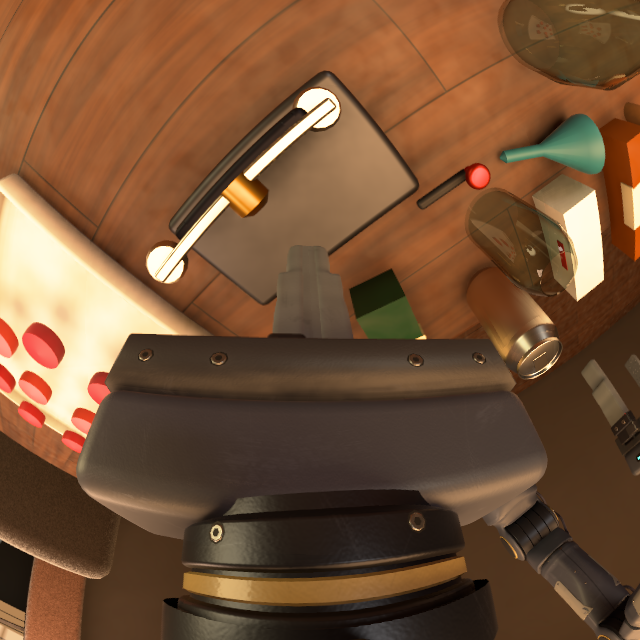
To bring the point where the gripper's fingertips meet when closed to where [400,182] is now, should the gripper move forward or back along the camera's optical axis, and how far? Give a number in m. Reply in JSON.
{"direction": "forward", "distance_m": 0.046}

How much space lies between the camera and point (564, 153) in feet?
0.562

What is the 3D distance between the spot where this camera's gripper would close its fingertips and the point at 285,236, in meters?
0.081

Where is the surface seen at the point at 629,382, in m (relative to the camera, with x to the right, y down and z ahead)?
(2.093, 0.423, 1.206)

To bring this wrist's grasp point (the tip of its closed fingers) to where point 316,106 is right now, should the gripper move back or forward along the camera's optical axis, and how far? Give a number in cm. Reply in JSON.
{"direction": "back", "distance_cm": 3.3}

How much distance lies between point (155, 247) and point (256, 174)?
0.246ft

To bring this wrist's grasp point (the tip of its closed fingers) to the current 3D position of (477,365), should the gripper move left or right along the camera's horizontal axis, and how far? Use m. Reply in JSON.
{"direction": "right", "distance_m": 0.051}

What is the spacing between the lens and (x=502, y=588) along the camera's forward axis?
1.059m

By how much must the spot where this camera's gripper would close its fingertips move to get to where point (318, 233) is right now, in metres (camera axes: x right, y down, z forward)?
(0.006, -0.037, 0.071)

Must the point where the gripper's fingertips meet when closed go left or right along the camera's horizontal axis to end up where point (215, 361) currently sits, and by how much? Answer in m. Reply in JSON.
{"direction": "left", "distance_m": 0.018}

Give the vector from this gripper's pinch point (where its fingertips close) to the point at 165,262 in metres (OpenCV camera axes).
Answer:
(-0.081, -0.001, -0.008)

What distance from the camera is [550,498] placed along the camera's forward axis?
1.244 meters

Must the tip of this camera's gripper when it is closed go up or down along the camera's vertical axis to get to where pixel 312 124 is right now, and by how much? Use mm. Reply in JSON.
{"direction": "up", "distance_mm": 69}

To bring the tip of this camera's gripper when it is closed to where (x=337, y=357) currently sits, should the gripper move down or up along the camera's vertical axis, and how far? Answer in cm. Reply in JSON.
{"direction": "down", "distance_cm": 4.1}

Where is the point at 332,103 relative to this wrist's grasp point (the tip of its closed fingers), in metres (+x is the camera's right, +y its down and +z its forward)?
(0.014, -0.081, -0.034)

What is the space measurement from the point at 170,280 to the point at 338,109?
0.142 meters

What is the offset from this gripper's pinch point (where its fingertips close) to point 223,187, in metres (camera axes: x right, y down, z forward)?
(-0.047, -0.043, -0.009)

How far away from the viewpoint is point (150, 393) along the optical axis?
6.2 centimetres

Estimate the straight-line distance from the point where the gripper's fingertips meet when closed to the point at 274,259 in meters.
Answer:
0.091
